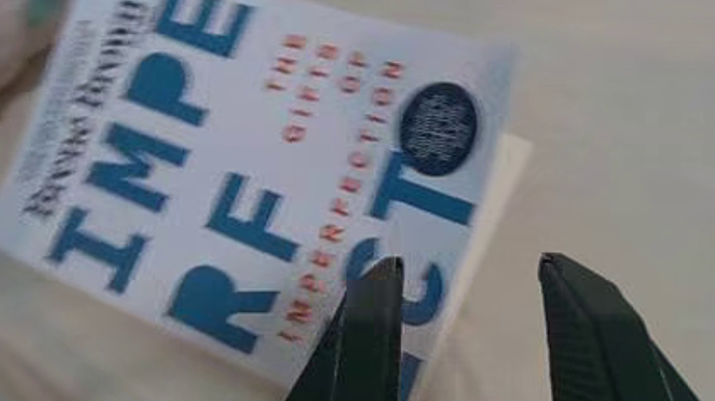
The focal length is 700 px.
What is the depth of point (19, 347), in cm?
26.5
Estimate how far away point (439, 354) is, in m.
0.256
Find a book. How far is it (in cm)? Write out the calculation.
Location: (236, 142)
Edges: (196, 344), (327, 6)
Size in pixels = √((327 − 196)² + (344 − 6)²) = 362 px
Real size ≈ 13.5 cm
Distance = focal length × real size ÷ size in pixels = 700 × 13.5 ÷ 362 = 26.1 cm
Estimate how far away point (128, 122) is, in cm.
27.7
